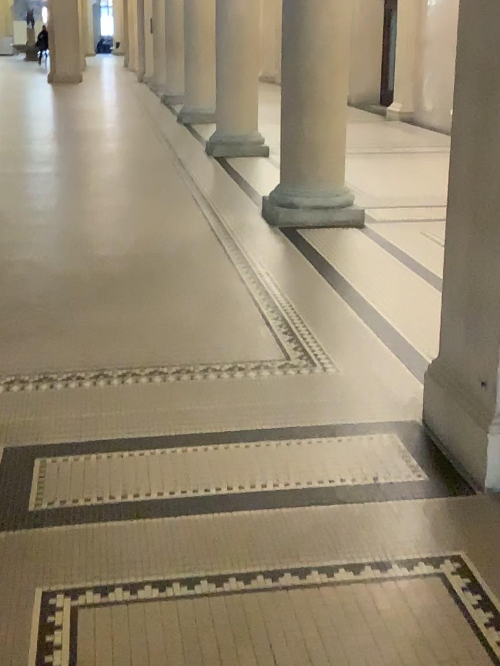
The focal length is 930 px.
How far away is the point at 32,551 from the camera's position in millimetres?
2868

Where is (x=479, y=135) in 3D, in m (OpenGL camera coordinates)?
(0.80, 0.68, -3.18)

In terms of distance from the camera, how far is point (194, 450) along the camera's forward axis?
11.5 feet

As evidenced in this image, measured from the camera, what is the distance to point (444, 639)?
2.46 metres

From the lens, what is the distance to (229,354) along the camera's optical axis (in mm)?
4412

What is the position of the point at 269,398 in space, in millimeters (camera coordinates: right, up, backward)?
(82, -273, -3988)

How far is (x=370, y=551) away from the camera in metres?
2.86

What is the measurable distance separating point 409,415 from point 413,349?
2.39 ft

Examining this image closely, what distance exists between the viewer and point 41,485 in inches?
128

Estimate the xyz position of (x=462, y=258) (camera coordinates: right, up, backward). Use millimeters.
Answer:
(772, 272, -3383)

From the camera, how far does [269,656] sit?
7.89 feet

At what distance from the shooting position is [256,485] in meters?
3.25

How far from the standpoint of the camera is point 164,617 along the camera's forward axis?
8.37ft
